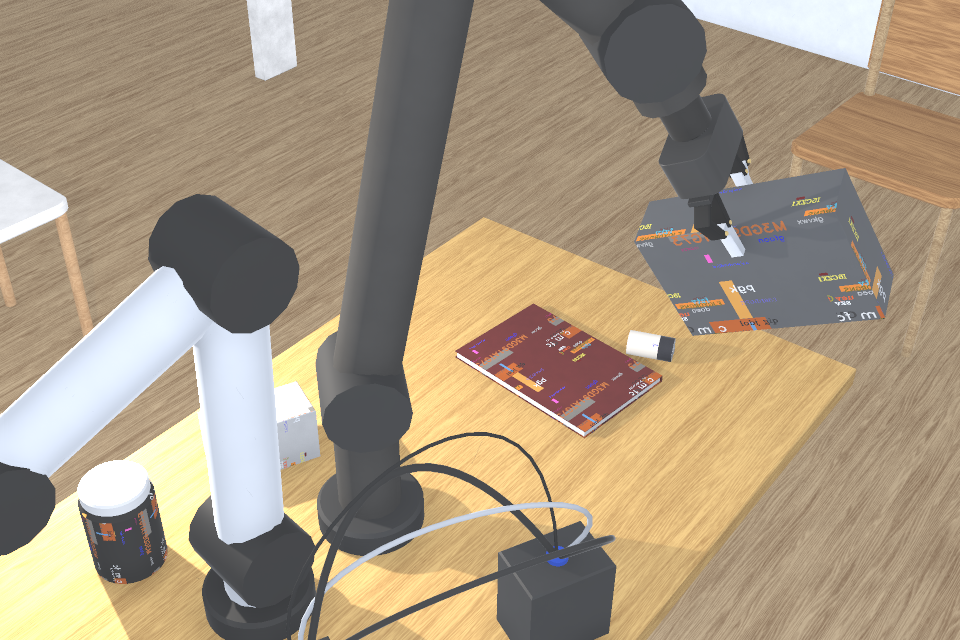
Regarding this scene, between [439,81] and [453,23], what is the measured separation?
0.169ft

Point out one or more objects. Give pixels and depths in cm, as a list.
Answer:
- box (781, 262): 115.6 cm
- jar (122, 521): 118.6 cm

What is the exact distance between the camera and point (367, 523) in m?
1.27

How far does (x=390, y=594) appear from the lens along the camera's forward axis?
1.24m

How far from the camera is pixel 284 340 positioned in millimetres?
2956

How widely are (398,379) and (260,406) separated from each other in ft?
0.59

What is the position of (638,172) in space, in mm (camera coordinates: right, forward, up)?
(501, 3673, 467)

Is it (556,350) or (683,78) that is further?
(556,350)

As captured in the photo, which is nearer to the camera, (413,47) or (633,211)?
(413,47)

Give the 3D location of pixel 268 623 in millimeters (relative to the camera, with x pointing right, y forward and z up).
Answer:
(-212, 1164, -304)

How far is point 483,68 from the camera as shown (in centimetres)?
429.7

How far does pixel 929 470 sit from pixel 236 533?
6.325 ft

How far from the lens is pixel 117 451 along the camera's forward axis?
262.0 centimetres

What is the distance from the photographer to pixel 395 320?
1.13 m

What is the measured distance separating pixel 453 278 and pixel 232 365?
74.3cm

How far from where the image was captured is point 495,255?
1768 millimetres

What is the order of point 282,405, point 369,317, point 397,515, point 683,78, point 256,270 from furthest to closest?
1. point 282,405
2. point 397,515
3. point 369,317
4. point 683,78
5. point 256,270

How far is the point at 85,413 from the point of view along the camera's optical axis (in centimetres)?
97.3
